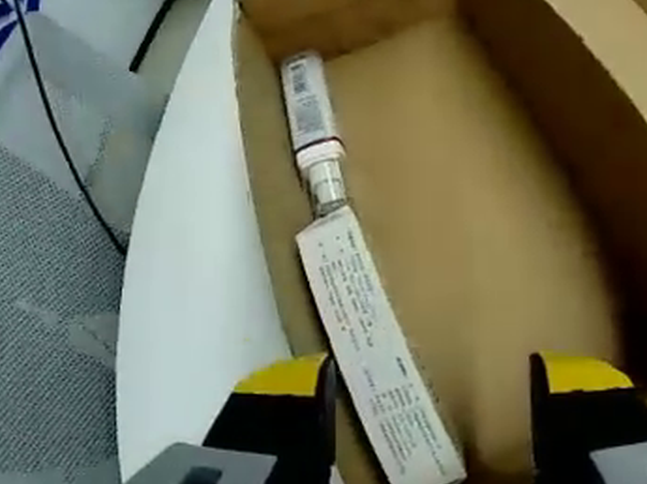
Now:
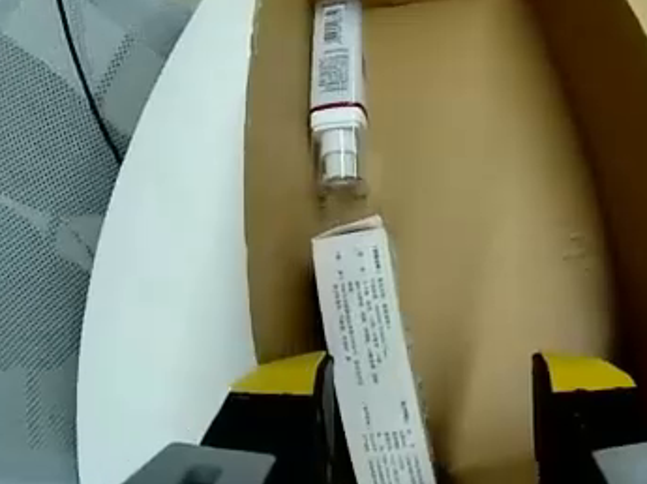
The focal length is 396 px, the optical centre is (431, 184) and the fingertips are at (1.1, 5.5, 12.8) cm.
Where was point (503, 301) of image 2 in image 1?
[496, 284]
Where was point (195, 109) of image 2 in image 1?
[190, 175]
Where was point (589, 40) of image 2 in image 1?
[519, 37]
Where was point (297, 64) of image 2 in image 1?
[276, 116]
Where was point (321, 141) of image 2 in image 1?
[309, 175]
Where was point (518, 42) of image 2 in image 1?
[463, 58]
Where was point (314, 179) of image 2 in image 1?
[310, 209]
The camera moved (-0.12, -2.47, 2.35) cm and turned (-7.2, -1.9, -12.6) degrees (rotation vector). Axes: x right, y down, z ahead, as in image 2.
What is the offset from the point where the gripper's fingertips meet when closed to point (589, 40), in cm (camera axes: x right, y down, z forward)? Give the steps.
Same point in image 1: (519, 37)
Lens distortion: too large to triangulate
Depth ≈ 18.0 cm
Right of the camera ≈ 8.0 cm
Down from the camera ≈ -7.3 cm
Offset = (right, down, depth) - fingertips = (8.0, -7.3, 18.0) - (1.1, 5.5, 12.8) = (6.9, -12.8, 5.2) cm
Between the fingers? no
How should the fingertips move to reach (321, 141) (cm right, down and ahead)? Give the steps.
Same point in image 1: (309, 175)
Lens distortion: small
Corrected for the turn = (309, 175) rotated by (7.2, 1.9, 12.6) degrees = (332, 100)
Shift in y = 100 - 141 = -41 px
Pixels from centre = 100 - 184 = -84 px
Depth = (focal length · move down - pixels from centre · move ahead) / shift = (396 · (-2.47) - (-84) · 2.35) / (-41) = (-978.12 - (-197.4)) / (-41) = -780.72 / (-41) = 19.0 cm
Right of the camera = (x - centre x) · depth / focal length = (321 - 431) · 19.0 / 396 = -5.3 cm
Down from the camera = (y - centre y) · depth / focal length = (141 - 184) · 19.0 / 396 = -2.1 cm
Offset = (right, down, depth) - fingertips = (-5.3, -2.1, 19.0) - (1.1, 5.5, 12.8) = (-6.4, -7.6, 6.2) cm
Between the fingers? no
